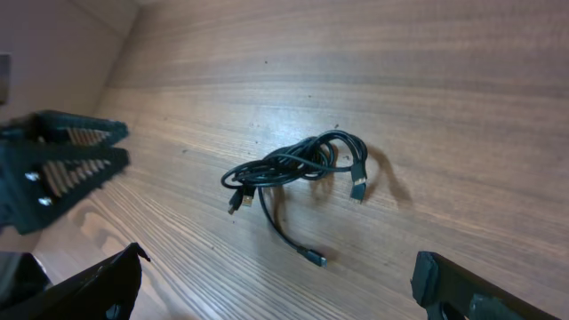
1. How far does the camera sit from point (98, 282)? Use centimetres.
7.3 cm.
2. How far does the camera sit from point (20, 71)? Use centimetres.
70.7 cm.
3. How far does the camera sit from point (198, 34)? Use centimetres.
66.1 cm.
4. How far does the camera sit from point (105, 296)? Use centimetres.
7.6 cm.
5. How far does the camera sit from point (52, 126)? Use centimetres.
28.1 cm.
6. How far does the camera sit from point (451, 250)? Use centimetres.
28.6 cm.
